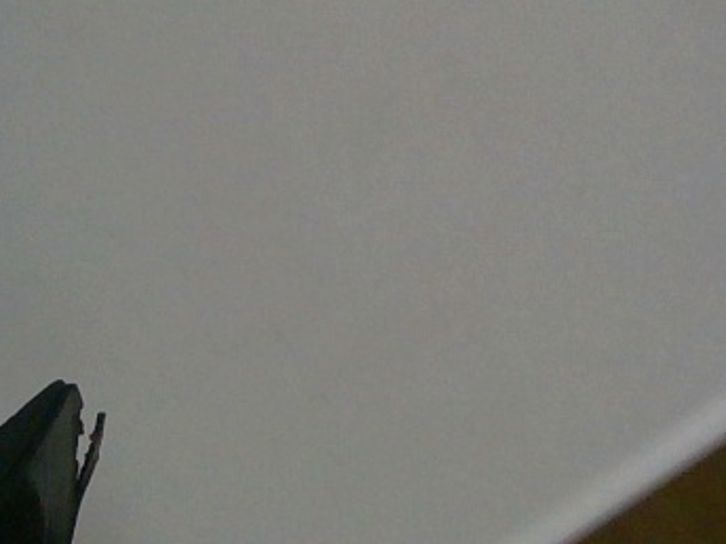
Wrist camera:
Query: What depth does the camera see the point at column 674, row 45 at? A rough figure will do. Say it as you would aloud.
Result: thirty-six centimetres
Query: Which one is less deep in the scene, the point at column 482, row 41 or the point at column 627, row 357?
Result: the point at column 627, row 357
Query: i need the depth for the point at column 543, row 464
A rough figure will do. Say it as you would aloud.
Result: thirty centimetres
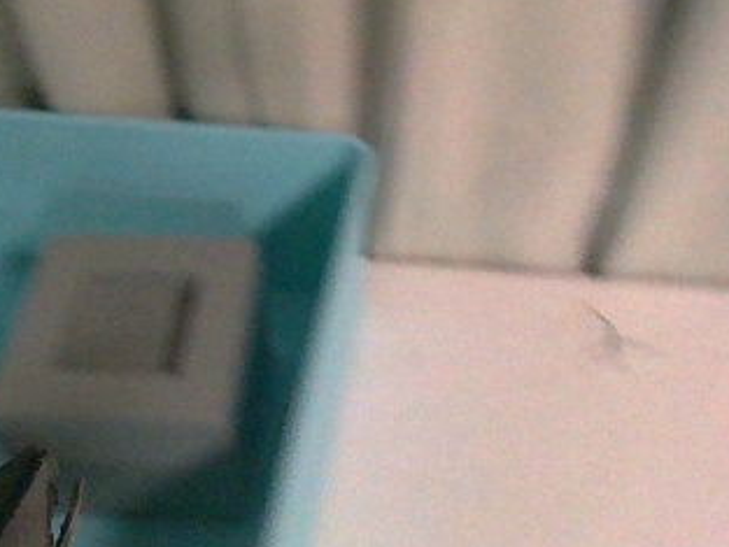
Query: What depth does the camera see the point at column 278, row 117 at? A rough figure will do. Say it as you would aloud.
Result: forty centimetres
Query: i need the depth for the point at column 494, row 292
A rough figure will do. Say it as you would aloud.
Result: forty-seven centimetres
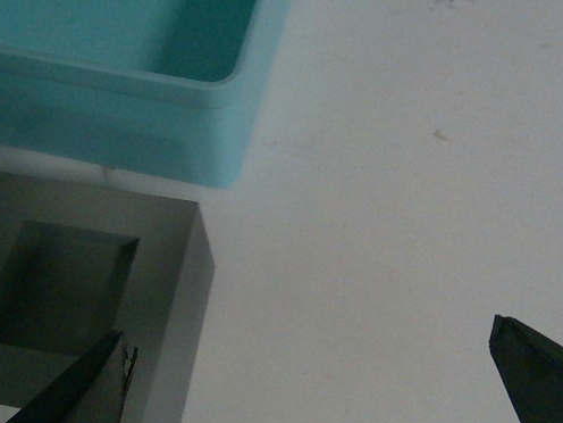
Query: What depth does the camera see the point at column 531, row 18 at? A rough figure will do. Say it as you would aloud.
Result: thirty-seven centimetres
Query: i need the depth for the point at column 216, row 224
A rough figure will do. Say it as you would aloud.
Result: twenty-seven centimetres
